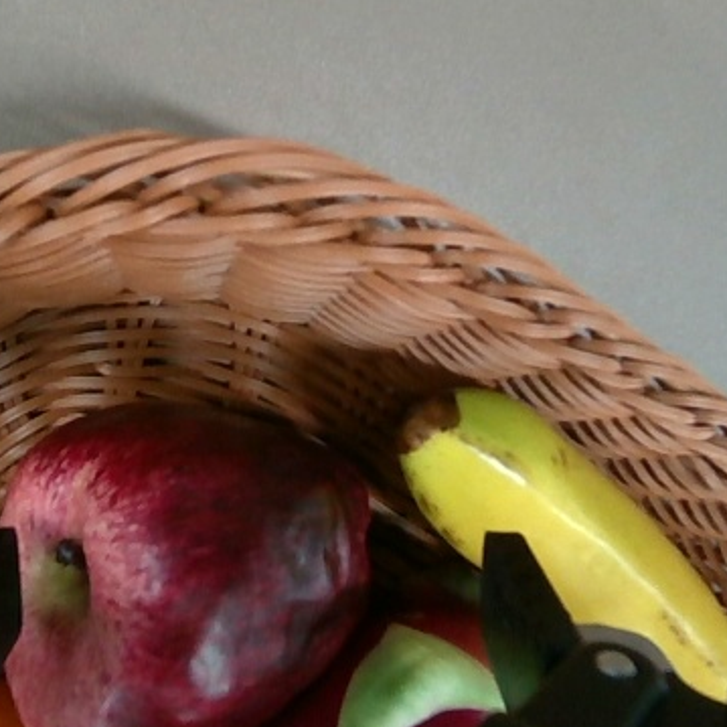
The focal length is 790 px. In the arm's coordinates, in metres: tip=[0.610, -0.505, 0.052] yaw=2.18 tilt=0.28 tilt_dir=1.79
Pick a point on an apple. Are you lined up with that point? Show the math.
Apple: pixel (189, 576)
Spot straight below the gripper: (250, 576)
Offset right in the image ≈ -0.014 m
Offset up in the image ≈ 0.015 m
Image right, in the arm's axes = (cos(yaw), sin(yaw)) = (cos(2.18), sin(2.18)) = (-0.572, 0.820)
Image up, in the arm's axes = (-sin(yaw), cos(yaw)) = (-0.820, -0.572)
Move = offset right · image right + offset up · image up = -0.014 · (-0.572, 0.820) + 0.015 · (-0.820, -0.572) = (-0.004, -0.020) m
Goal = tip + move = (0.610, -0.505) + (-0.004, -0.020) = (0.606, -0.525) m
Distance to move = √((-0.004)² + (-0.020)²) = 0.02040 m
Lined up (within 0.02 m)? 0.02040 ≥ 0.02, so no
